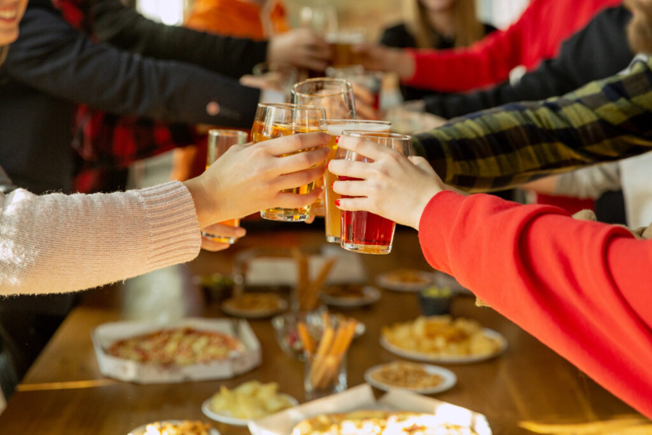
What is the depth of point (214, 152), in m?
1.053
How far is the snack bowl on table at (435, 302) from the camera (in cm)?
190.1
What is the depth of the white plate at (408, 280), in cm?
225.8
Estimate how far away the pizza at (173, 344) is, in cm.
157.7
